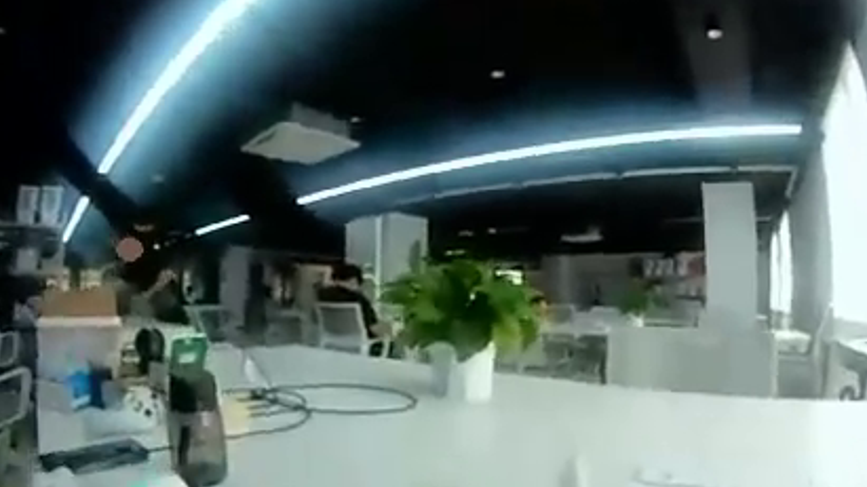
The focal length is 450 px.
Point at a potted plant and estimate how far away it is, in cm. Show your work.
Pixel: (465, 313)
Edges: (429, 347), (519, 285)
Span in pixels = √((519 − 429)² + (347 − 285)²) = 109 px
Real span ≈ 23.7 cm
Depth = focal length × real span ÷ span in pixels = 450 × 23.7 ÷ 109 = 97.8 cm
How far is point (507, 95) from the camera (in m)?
3.25
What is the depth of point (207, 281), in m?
5.11
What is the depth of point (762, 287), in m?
4.36
